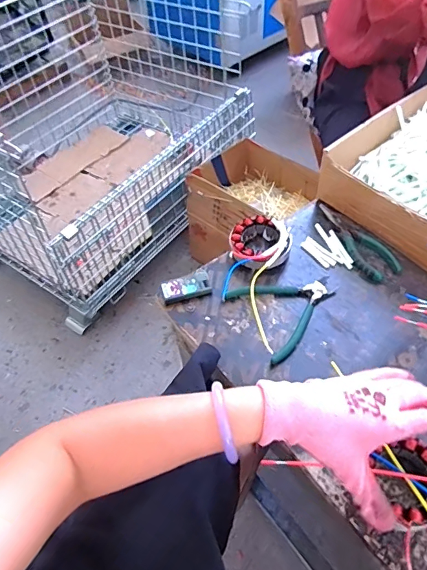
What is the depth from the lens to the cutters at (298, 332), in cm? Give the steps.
Edges: (224, 299), (334, 292)
Physical size across the line of sight ≈ 14.6 cm
Size in pixels = sqrt((334 - 224)^2 + (299 - 292)^2) = 110 px
Focal length ≈ 440 px
Distance = focal length * physical size / size in pixels = 440 * 14.6 / 110 = 58.4 cm
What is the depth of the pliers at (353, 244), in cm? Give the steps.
Edges: (324, 205), (393, 273)
Physical size across the line of sight ≈ 14.5 cm
Size in pixels = sqrt((393 - 324)^2 + (273 - 205)^2) = 97 px
Distance = focal length * physical size / size in pixels = 440 * 14.5 / 97 = 65.8 cm
